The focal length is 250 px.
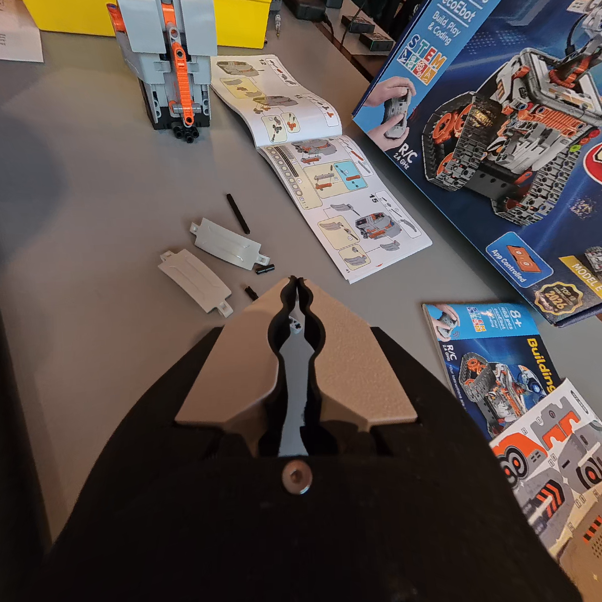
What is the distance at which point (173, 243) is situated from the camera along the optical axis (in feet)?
0.681

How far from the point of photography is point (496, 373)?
225 millimetres

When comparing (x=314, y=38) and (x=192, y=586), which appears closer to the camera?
(x=192, y=586)

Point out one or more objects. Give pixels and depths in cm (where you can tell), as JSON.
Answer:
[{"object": "open instruction booklet", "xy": [325, 169], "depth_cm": 28.4}, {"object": "grey table", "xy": [97, 195], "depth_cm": 21.0}, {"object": "black axle", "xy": [237, 213], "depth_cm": 23.2}, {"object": "small grey connector", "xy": [295, 323]}, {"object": "sticker sheet", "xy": [553, 456], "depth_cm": 20.3}, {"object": "blue box", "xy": [488, 130], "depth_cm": 23.4}]

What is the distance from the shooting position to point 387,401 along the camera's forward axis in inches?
2.71

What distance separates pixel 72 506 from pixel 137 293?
0.405 ft

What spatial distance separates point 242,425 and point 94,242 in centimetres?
20.5

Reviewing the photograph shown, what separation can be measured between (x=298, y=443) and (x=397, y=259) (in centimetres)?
19.3

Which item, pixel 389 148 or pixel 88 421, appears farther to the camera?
pixel 389 148

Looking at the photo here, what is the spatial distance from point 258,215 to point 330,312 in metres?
0.171

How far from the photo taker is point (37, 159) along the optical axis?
210 millimetres

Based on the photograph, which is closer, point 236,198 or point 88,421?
point 88,421

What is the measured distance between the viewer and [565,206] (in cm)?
21.4

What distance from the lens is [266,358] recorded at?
0.082m

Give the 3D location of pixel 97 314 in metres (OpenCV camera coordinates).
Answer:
(-0.138, 0.009, 0.171)

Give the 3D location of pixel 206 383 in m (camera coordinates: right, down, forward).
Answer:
(-0.028, 0.024, 0.074)

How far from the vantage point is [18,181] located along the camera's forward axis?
19.8 cm

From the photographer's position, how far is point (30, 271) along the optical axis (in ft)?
0.566
